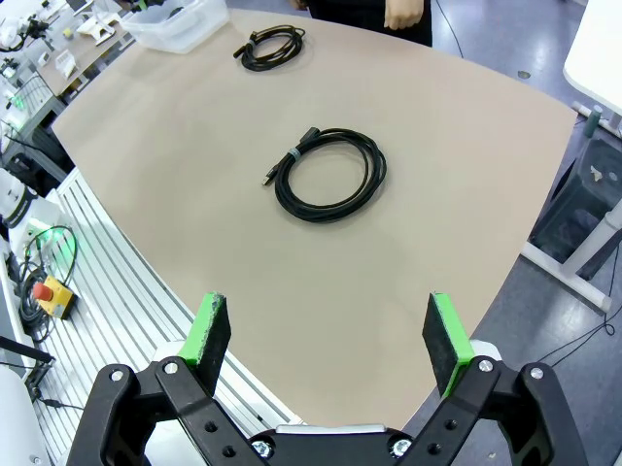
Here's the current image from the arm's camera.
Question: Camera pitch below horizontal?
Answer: approximately 60 degrees

